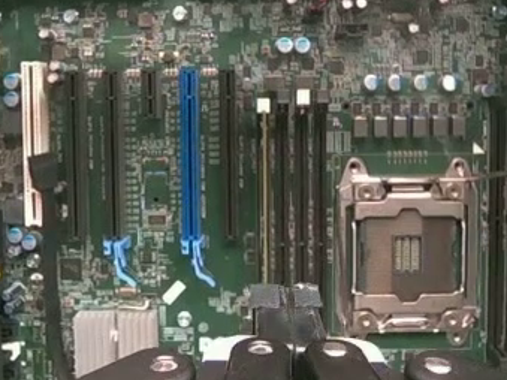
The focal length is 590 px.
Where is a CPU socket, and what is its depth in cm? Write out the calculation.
Pixel: (406, 249)
Endpoints: (406, 177), (406, 331)
Size in the image = 331 - 177 = 154 px
Actual size ≈ 8.4 cm
Distance from the camera = focal length * actual size / size in the image = 590 * 8.4 / 154 = 32.2 cm
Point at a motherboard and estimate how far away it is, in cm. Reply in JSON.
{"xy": [253, 133], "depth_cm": 31.7}
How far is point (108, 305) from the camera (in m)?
0.322
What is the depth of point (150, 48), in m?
0.316
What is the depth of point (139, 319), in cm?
31.6
